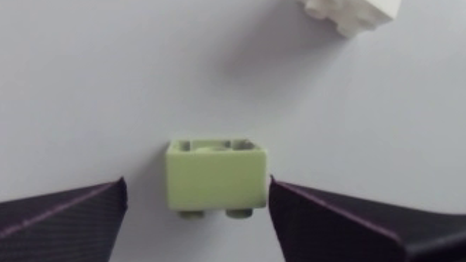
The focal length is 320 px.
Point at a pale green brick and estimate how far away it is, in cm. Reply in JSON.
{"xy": [217, 173], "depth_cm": 9.6}
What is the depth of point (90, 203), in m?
0.079
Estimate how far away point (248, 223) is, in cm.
12.8
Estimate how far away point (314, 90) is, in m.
0.127
